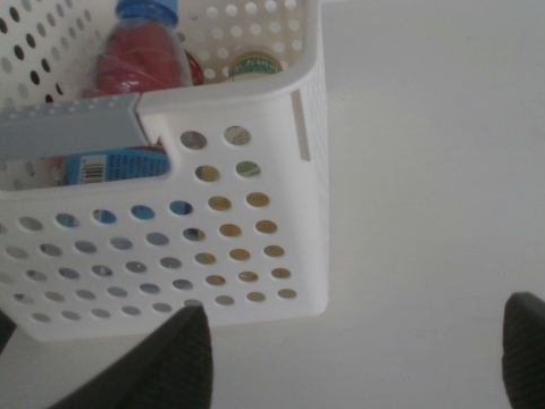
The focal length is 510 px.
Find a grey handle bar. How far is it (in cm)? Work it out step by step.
Position in the image: (55, 125)
Opposite edges: (59, 104), (65, 155)
Span in pixels = sqrt((65 - 59)**2 + (155 - 104)**2) = 51 px
True span ~ 1.8 cm
Distance = focal length * true span / span in pixels = 510 * 1.8 / 51 = 18.0 cm
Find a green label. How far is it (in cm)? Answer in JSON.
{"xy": [253, 65], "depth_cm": 36.4}
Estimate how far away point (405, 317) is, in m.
0.257
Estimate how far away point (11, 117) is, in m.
0.176
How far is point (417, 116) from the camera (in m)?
0.395
